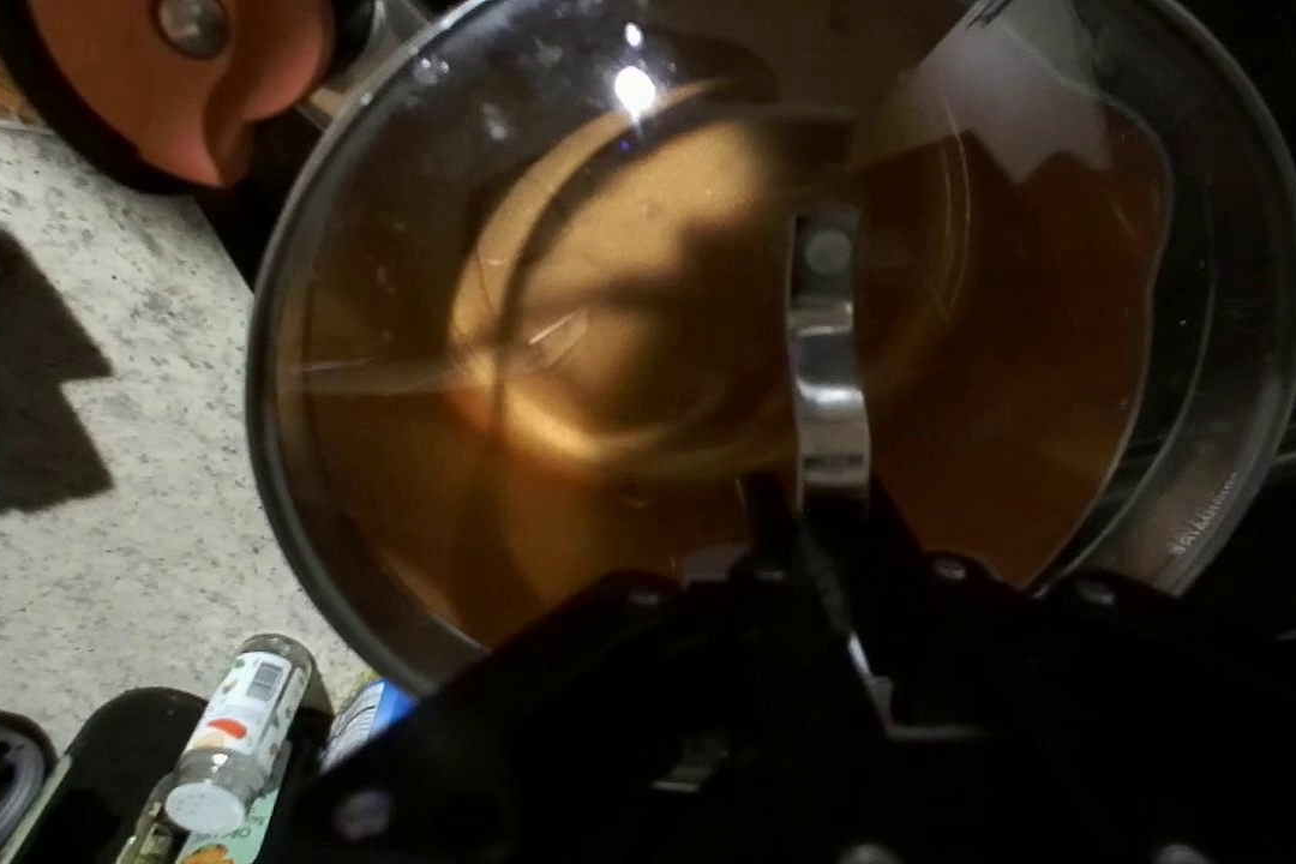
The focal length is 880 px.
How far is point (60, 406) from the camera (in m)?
0.43
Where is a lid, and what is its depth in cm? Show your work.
Position in the image: (203, 808)
Endpoints: (165, 808), (246, 808)
Span in the image = 246 - 165 = 81 px
Physical span ≈ 4.1 cm
Depth = focal length × physical span / span in the image = 880 × 4.1 / 81 = 44.5 cm
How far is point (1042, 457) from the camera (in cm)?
21.9
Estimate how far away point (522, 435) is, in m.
0.23
